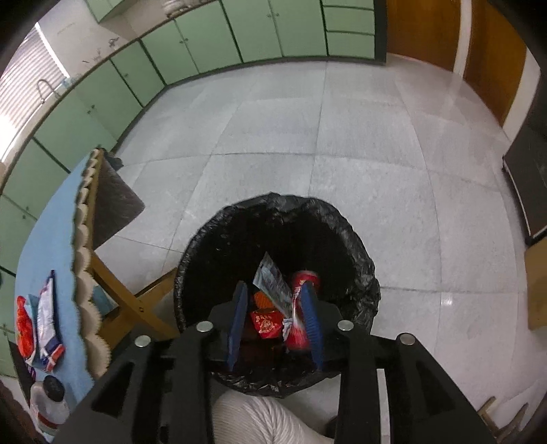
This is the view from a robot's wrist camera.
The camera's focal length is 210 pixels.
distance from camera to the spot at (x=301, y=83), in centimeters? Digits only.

110.1

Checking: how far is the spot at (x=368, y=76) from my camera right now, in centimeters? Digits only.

104.6

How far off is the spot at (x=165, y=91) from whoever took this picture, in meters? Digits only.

1.647

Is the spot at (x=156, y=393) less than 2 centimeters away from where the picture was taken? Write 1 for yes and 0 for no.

0

